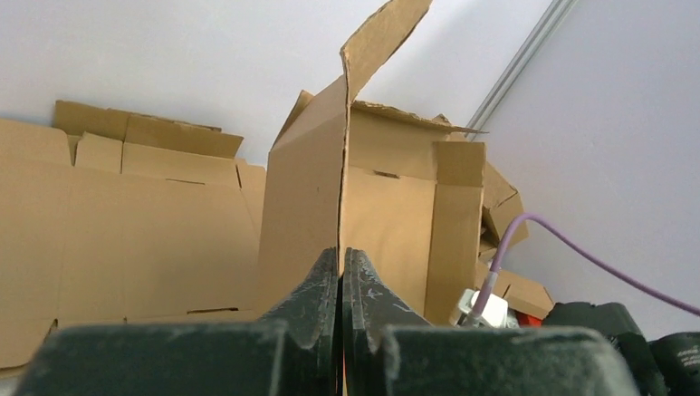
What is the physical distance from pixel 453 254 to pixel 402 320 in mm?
371

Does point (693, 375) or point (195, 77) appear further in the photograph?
point (195, 77)

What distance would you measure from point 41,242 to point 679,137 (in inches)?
38.78

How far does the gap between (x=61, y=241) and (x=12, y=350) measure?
14.0 cm

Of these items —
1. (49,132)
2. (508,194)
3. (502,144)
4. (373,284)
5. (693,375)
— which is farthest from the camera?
(502,144)

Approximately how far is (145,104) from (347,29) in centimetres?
34.5

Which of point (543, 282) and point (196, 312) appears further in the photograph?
point (543, 282)

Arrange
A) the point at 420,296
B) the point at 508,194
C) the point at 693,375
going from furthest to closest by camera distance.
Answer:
the point at 508,194, the point at 420,296, the point at 693,375

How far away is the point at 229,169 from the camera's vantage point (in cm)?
68.7

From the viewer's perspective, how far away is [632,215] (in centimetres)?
74.4

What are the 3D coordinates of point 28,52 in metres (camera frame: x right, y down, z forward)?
(-0.397, -0.180, 0.483)

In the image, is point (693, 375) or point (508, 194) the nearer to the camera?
point (693, 375)

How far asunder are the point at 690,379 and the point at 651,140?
58.9 cm

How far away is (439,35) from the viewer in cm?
76.4

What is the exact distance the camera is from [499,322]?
366 mm

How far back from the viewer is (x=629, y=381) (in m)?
0.031

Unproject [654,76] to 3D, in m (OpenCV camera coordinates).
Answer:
(0.576, -0.229, 0.732)

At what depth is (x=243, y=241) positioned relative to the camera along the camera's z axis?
565 mm

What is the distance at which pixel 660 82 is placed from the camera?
2.373 feet

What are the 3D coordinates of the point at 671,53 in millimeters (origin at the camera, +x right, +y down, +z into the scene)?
(593, -265, 715)

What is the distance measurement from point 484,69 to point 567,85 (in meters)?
0.179

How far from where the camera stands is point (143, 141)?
2.008 ft

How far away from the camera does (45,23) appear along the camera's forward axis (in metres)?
0.473
